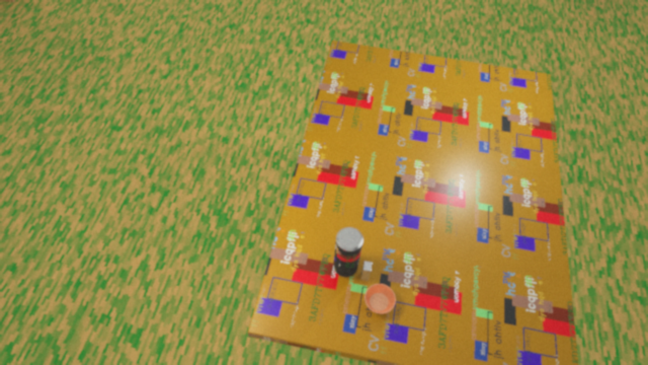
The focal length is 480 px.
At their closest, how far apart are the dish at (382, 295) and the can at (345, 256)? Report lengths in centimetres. 4.6
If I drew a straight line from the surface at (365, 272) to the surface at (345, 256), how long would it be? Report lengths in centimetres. 7.8
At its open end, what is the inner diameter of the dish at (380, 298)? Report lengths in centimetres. 6.0
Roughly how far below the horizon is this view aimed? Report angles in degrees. 56
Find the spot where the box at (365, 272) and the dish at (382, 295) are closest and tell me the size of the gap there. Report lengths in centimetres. 1.8
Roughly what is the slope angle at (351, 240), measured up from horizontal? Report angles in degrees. 0
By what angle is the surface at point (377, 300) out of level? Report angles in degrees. 1
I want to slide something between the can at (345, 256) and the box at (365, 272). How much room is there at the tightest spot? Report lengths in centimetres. 1.0
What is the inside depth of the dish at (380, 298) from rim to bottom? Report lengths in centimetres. 2.0
